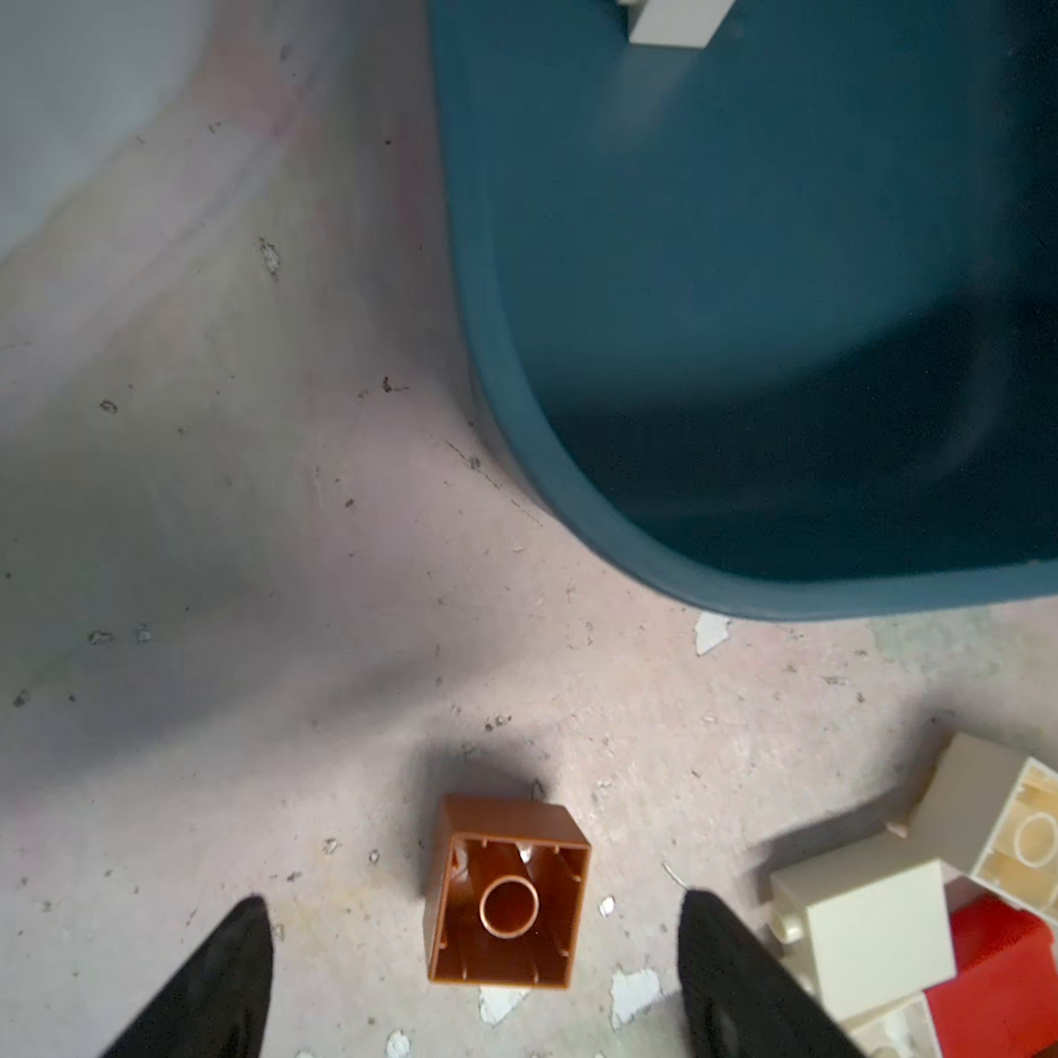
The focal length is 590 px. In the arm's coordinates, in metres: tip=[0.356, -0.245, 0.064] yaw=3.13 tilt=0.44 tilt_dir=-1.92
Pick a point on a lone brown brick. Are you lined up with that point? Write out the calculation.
Lone brown brick: at (510, 894)
Going straight down, the gripper lands at: (442, 806)
Gap right in the image ≈ 0.015 m
Gap up in the image ≈ -0.019 m
Image right, in the arm's axes = (cos(yaw), sin(yaw)) = (cos(3.13), sin(3.13)) = (-1.000, 0.012)
Image up, in the arm's axes = (-sin(yaw), cos(yaw)) = (-0.012, -1.000)
Move = gap right × image right + gap up × image up = 0.015 × (-1.000, 0.012) + (-0.019) × (-0.012, -1.000) = (-0.015, 0.019) m
Goal = tip + move = (0.356, -0.245) + (-0.015, 0.019) = (0.341, -0.226) m
Distance to move = √((-0.015)² + 0.019²) = 0.024 m
Lined up (within 0.02 m)? 0.024 ≥ 0.02, so no
